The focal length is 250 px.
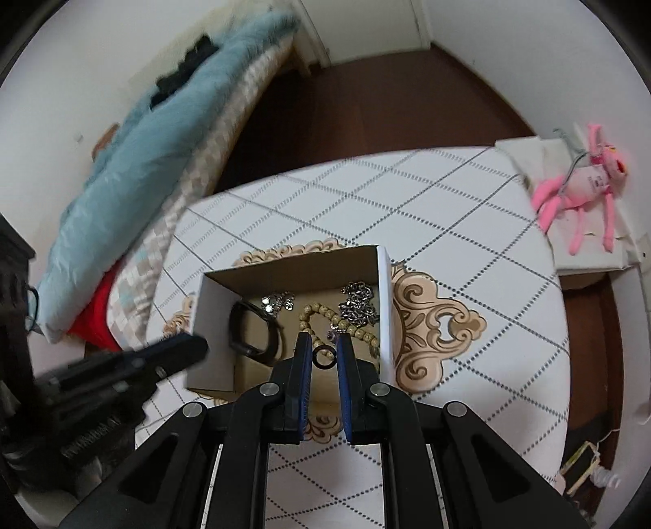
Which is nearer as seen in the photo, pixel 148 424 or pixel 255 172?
pixel 148 424

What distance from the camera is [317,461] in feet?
0.620

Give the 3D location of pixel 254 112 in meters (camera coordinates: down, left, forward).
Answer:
(-1.181, 0.492, 1.473)

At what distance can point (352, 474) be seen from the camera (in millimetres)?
174

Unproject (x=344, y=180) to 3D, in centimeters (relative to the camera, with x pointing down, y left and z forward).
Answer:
(-12.5, -2.7, 30.8)

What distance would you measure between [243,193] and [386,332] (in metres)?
0.325

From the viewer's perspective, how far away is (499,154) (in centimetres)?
24.2

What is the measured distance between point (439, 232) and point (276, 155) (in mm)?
1113

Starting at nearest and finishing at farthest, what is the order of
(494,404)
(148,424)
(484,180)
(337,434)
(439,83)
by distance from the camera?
(494,404), (337,434), (484,180), (148,424), (439,83)

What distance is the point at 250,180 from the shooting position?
1.119m

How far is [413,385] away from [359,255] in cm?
12.0

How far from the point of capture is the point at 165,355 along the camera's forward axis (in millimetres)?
119

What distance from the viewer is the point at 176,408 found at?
26.4cm

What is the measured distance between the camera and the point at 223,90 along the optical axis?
572 millimetres

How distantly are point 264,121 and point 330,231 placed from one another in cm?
146.0

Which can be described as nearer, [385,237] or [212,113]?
[385,237]

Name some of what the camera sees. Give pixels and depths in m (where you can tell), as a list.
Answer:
- table [488, 285]: 0.199 m
- black band [256, 330]
- pink plush toy [586, 191]
- white cardboard box [385, 301]: 0.159 m
- tan bead bracelet [328, 314]
- teal quilt [154, 134]: 0.402 m

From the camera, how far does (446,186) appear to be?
25.3cm
